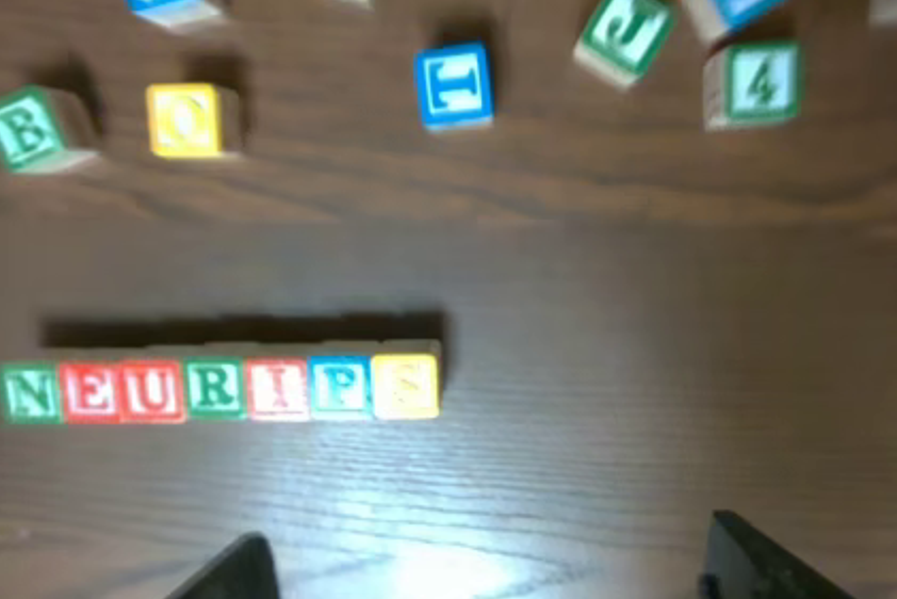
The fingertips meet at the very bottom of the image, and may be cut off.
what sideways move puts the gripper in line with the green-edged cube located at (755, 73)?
4.6 inches to the right.

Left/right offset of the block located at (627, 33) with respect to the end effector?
2.5 inches to the right.

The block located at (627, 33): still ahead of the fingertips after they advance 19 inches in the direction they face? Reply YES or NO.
NO.

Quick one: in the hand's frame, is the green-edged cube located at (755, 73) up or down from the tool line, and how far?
1.9 inches up.

